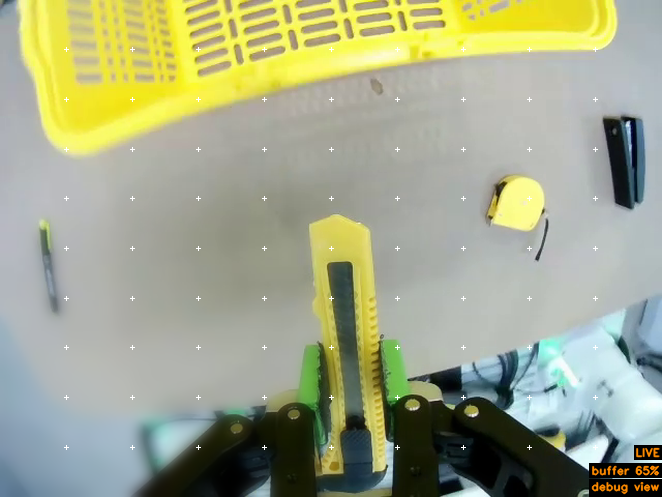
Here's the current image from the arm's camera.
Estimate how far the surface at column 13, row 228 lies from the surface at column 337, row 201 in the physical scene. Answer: 43.7 centimetres
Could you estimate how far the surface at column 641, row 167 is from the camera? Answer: 37.5 centimetres
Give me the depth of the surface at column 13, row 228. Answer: 36.8 centimetres
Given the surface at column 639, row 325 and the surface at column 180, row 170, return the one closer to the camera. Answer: the surface at column 180, row 170
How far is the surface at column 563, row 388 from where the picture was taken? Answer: 65.0 centimetres
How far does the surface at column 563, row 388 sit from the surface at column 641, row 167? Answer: 48.3 centimetres
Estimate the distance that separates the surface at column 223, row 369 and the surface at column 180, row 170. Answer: 26.1 centimetres
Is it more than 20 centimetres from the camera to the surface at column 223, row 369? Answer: yes
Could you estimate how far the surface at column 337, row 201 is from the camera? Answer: 39.2 centimetres
